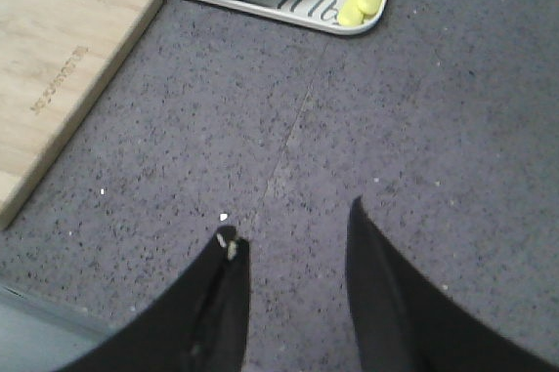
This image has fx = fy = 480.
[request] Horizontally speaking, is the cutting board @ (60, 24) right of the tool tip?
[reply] No
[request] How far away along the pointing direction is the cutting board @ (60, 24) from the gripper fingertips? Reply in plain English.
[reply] Moving straight along its axis, the tool tip reaches the level of the cutting board @ (60, 24) after 12.6 inches.
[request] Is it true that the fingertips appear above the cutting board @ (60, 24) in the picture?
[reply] No.
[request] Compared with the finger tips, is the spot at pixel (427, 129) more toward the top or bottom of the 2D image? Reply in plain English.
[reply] The spot at pixel (427, 129) is nearer the top of the 2D image than the finger tips.
